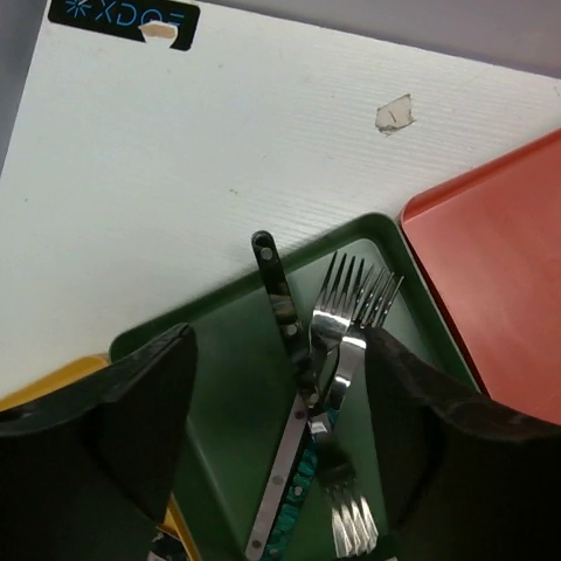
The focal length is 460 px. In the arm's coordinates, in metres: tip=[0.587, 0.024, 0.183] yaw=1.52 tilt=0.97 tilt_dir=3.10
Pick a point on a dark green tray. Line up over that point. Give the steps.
Dark green tray: pixel (246, 390)
Spot straight below the gripper: (294, 330)
Offset right in the image ≈ -0.033 m
Offset up in the image ≈ -0.042 m
Image right, in the arm's axes = (cos(yaw), sin(yaw)) = (cos(1.52), sin(1.52)) = (0.051, 0.999)
Image up, in the arm's axes = (-sin(yaw), cos(yaw)) = (-0.999, 0.051)
Move = offset right * image right + offset up * image up = -0.033 * (0.051, 0.999) + (-0.042) * (-0.999, 0.051) = (0.040, -0.035) m
New position = tip + move = (0.587, 0.024) + (0.040, -0.035) = (0.627, -0.011) m
Distance to move = sqrt(0.040^2 + (-0.035)^2) = 0.053 m
Lined up before the move (within 0.02 m)? 0.053 >= 0.02, so no
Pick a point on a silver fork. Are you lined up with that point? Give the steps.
Silver fork: pixel (354, 526)
Spot straight below the gripper: (294, 330)
Offset right in the image ≈ 0.041 m
Offset up in the image ≈ -0.129 m
Image right, in the arm's axes = (cos(yaw), sin(yaw)) = (cos(1.52), sin(1.52)) = (0.051, 0.999)
Image up, in the arm's axes = (-sin(yaw), cos(yaw)) = (-0.999, 0.051)
Move = offset right * image right + offset up * image up = 0.041 * (0.051, 0.999) + (-0.129) * (-0.999, 0.051) = (0.131, 0.034) m
New position = tip + move = (0.587, 0.024) + (0.131, 0.034) = (0.718, 0.058) m
Distance to move = sqrt(0.131^2 + 0.034^2) = 0.135 m
Lined up (within 0.02 m)? 0.135 >= 0.02, so no
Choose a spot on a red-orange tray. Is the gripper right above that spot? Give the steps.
Red-orange tray: pixel (546, 248)
Spot straight below the gripper: (294, 330)
Offset right in the image ≈ 0.168 m
Offset up in the image ≈ 0.055 m
Image right, in the arm's axes = (cos(yaw), sin(yaw)) = (cos(1.52), sin(1.52)) = (0.051, 0.999)
Image up, in the arm's axes = (-sin(yaw), cos(yaw)) = (-0.999, 0.051)
Move = offset right * image right + offset up * image up = 0.168 * (0.051, 0.999) + 0.055 * (-0.999, 0.051) = (-0.046, 0.171) m
New position = tip + move = (0.587, 0.024) + (-0.046, 0.171) = (0.541, 0.195) m
Distance to move = sqrt((-0.046)^2 + 0.171^2) = 0.177 m
Lined up (within 0.02 m)? 0.177 >= 0.02, so no
